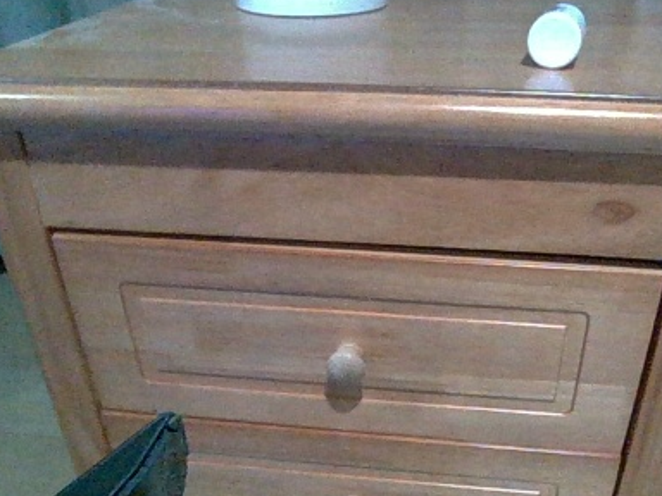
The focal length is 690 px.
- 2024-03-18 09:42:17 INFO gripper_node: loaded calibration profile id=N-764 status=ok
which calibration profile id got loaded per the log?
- N-764
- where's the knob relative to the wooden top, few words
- below it, on the drawer front
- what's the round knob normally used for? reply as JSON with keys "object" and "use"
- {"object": "round knob", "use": "pulling the drawer open and pushing it closed"}
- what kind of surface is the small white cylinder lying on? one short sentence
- It's lying on a shiny, varnished wooden top.
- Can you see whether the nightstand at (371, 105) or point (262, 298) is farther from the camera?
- point (262, 298)
